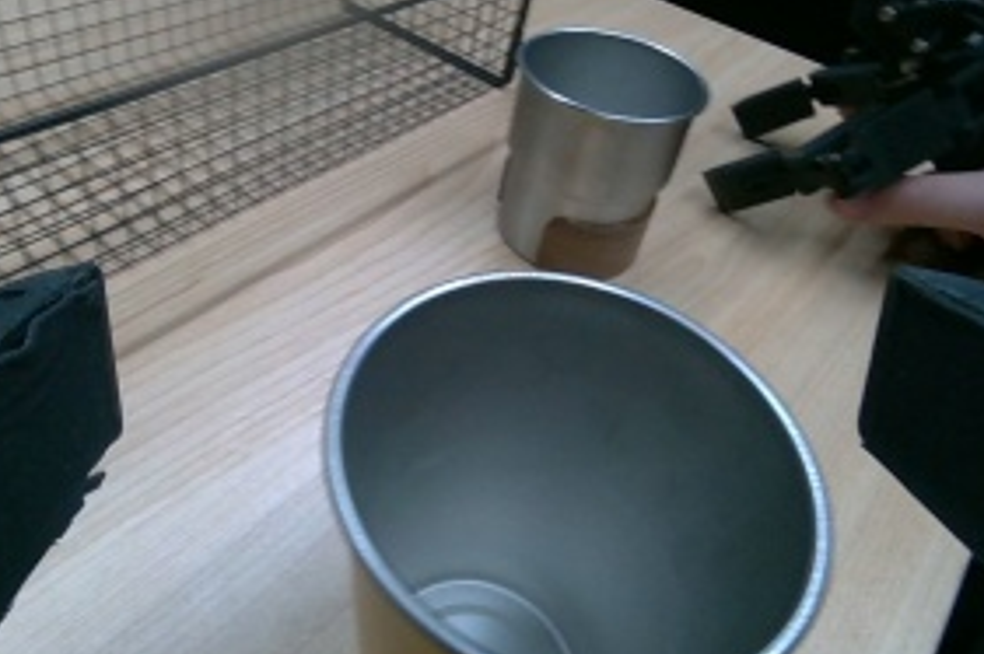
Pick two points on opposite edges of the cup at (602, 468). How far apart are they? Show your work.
Real size ≈ 8.5 cm
Edges: (327, 468), (817, 468)
Size in the image = 817 − 327 = 490 px
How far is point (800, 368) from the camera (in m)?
0.310
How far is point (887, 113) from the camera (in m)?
0.328
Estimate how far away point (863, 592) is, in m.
0.236
